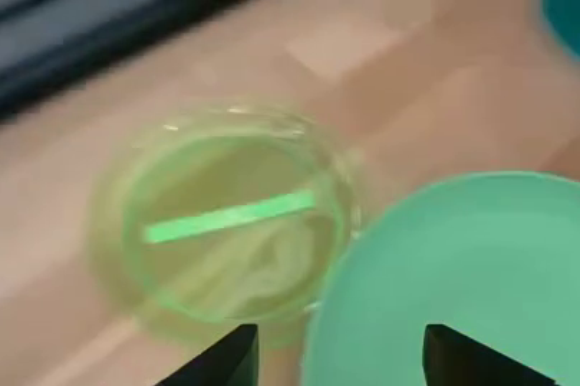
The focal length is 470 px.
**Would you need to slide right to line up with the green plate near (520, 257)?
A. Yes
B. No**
A

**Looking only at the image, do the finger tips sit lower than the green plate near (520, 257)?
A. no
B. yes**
B

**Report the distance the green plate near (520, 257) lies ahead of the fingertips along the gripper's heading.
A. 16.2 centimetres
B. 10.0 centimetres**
A

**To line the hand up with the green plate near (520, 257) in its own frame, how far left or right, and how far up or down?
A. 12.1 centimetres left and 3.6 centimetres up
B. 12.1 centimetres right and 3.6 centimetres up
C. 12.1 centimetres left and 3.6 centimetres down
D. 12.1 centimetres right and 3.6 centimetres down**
D

